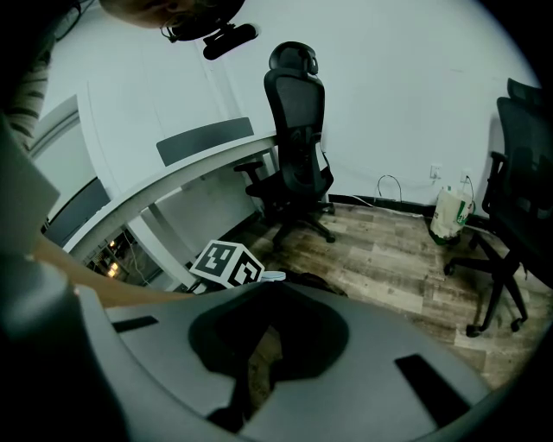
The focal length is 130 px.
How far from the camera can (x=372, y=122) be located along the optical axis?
0.668 meters

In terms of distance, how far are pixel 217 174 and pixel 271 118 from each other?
715 mm

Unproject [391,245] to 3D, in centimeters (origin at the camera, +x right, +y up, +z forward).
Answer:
(75.9, -17.0, 67.2)

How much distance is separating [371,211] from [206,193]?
1447 mm

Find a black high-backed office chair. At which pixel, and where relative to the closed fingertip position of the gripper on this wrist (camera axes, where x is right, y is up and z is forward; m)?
[294,148], offset (0.113, 0.430, 0.533)

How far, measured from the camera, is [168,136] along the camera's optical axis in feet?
2.410

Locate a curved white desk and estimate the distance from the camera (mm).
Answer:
[172, 186], 359 mm

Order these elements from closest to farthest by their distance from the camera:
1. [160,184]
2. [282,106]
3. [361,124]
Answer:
[160,184]
[282,106]
[361,124]

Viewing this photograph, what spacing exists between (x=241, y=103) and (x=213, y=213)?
42.41 inches

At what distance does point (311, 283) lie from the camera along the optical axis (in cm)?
38.7

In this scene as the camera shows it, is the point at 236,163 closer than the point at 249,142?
No

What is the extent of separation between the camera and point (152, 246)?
1.099ft

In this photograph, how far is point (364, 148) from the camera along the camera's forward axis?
0.819 meters

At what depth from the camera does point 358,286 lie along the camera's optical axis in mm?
572

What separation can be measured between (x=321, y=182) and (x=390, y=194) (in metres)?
0.705

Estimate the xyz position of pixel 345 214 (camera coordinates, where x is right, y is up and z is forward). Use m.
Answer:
(0.633, 0.043, 1.087)

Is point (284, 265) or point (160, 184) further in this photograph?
point (284, 265)

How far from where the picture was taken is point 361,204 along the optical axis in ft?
3.588

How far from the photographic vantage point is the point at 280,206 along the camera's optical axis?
1.539 metres
